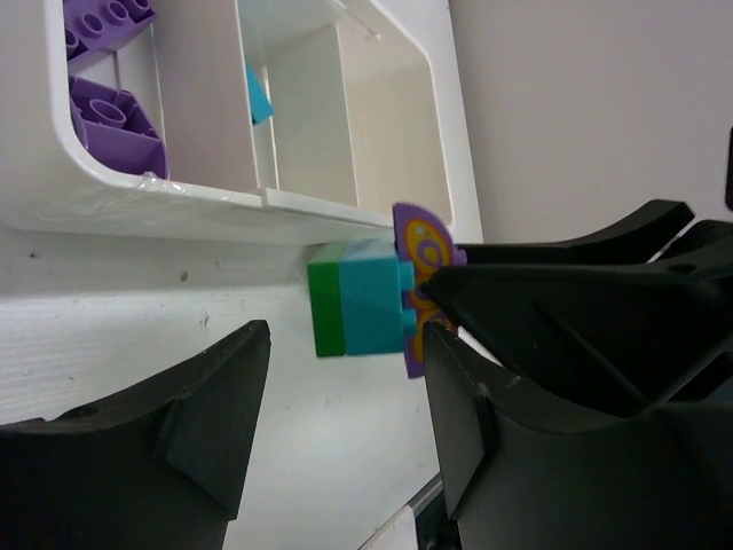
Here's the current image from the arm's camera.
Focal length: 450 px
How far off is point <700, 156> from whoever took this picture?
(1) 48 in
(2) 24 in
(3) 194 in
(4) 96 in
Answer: 2
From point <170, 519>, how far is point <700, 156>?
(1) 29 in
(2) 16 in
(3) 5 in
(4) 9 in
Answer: 1
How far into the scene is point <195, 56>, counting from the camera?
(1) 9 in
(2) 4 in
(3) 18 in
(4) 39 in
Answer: 1
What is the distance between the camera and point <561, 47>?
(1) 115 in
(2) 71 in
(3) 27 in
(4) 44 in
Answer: 3
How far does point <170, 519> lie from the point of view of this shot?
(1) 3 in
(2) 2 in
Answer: 1
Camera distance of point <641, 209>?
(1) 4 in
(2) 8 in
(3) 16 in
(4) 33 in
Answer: 2
